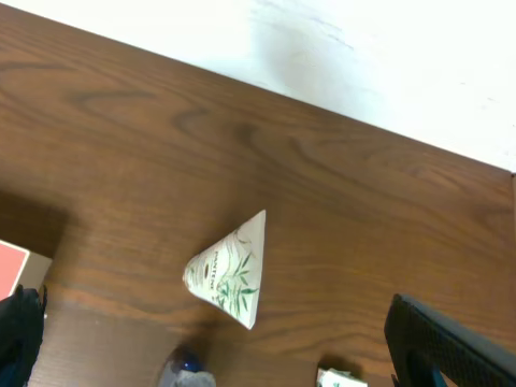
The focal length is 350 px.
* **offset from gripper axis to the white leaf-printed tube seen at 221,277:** 0.2 in to the right, 3.9 in down
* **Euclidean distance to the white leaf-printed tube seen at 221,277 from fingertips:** 6.9 in
